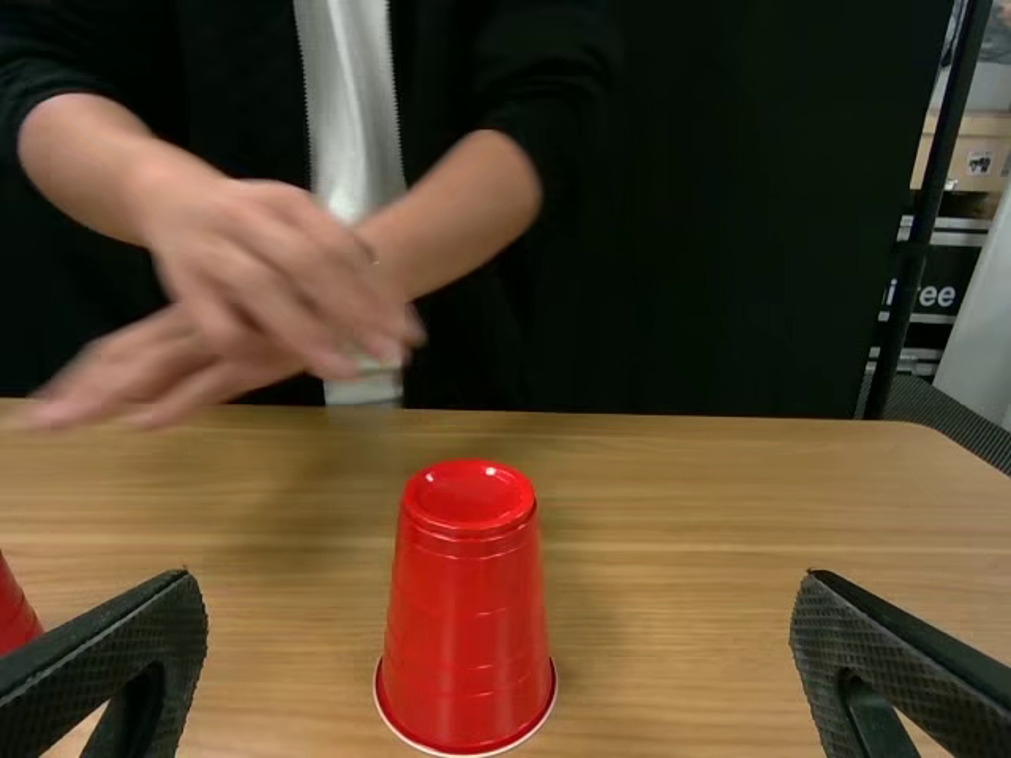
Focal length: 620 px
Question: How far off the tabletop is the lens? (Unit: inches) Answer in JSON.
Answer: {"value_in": 10.5}

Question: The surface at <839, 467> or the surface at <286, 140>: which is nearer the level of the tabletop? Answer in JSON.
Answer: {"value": "surface at <839, 467>"}

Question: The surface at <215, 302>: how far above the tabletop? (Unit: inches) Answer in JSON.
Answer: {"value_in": 7.6}

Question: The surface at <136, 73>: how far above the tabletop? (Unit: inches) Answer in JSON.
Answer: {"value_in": 12.4}

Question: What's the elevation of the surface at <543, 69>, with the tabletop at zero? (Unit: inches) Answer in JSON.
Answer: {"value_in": 12.7}

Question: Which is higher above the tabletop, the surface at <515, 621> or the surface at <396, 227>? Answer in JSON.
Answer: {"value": "surface at <396, 227>"}

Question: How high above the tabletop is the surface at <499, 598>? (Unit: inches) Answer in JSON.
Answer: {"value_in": 3.5}

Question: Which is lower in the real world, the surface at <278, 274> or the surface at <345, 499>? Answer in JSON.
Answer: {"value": "surface at <345, 499>"}

